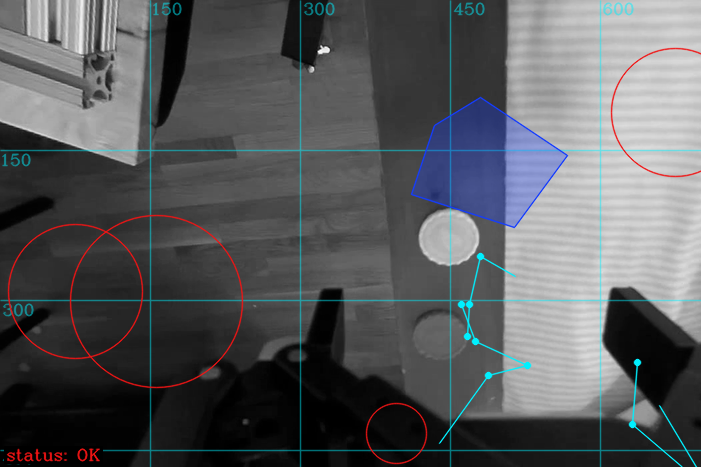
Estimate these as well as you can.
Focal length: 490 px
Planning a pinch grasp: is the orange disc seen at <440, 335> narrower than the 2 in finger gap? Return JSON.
{"answer": true}
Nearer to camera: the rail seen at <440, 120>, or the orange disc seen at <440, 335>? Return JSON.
{"answer": "rail"}
